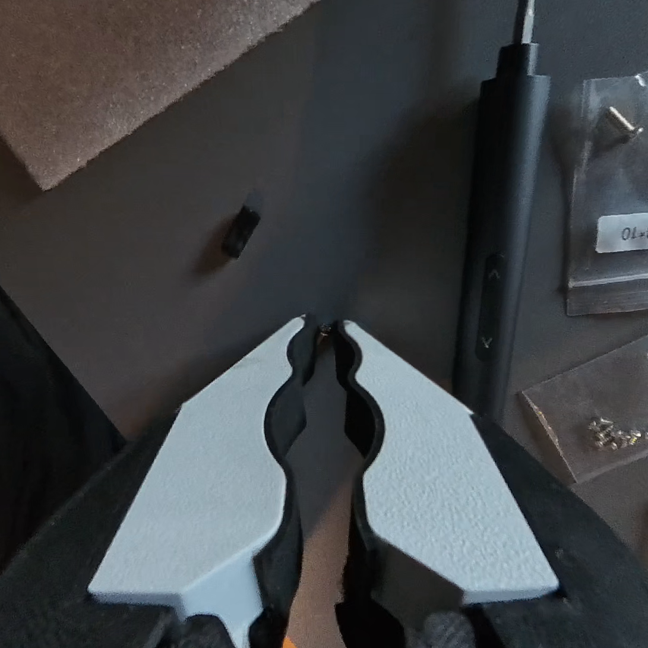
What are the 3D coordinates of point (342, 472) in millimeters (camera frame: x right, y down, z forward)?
(7, 55, 172)

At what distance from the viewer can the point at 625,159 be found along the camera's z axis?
13.1 centimetres

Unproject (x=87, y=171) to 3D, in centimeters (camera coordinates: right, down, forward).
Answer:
(-7.2, -4.5, 15.0)

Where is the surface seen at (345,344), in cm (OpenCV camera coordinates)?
(0.5, 0.6, 12.2)

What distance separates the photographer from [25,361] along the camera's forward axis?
33.5 cm

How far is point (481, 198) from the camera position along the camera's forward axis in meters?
0.128

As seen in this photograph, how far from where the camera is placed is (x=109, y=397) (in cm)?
17.4

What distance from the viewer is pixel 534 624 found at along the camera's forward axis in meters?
0.057

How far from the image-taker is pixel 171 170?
0.147 meters

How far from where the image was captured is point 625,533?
0.164 m

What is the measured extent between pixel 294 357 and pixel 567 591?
0.245 ft

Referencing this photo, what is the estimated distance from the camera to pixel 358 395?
10.1 centimetres

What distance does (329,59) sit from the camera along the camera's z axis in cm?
13.4
